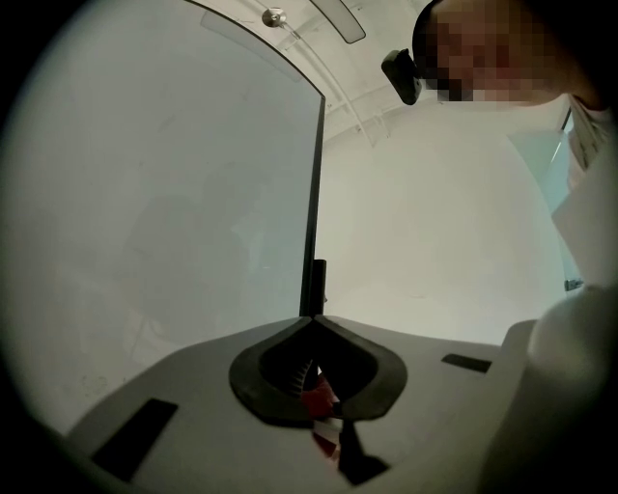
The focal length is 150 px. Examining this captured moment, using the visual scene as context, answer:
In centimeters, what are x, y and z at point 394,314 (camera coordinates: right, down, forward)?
(75.5, 61.2, 113.8)

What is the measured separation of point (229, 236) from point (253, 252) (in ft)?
0.105

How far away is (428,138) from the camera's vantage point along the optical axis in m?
1.267

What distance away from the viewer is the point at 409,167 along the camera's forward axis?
4.493 ft

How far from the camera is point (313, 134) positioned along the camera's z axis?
0.276 meters

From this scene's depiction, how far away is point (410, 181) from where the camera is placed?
133.4 centimetres

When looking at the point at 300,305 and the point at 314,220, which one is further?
the point at 314,220

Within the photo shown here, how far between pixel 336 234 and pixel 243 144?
1.653 m

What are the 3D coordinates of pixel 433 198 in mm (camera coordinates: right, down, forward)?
(1214, -477, 1157)

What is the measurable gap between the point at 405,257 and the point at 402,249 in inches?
3.14

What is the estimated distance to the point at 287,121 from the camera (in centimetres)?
22.2

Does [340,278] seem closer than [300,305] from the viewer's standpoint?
No

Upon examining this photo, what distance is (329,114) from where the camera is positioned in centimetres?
179.0

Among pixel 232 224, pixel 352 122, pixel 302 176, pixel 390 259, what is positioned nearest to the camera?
pixel 232 224

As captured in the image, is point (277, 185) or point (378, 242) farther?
point (378, 242)

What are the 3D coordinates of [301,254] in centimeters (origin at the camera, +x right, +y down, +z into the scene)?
(-1.3, 1.2, 21.0)

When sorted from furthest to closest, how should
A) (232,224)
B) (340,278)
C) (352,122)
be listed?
1. (352,122)
2. (340,278)
3. (232,224)

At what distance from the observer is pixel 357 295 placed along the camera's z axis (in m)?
1.405

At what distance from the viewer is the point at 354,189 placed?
69.59 inches

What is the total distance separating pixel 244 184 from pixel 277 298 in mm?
146

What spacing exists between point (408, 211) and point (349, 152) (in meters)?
1.371

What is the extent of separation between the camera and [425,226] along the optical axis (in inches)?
45.78

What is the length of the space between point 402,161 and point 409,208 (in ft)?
2.190
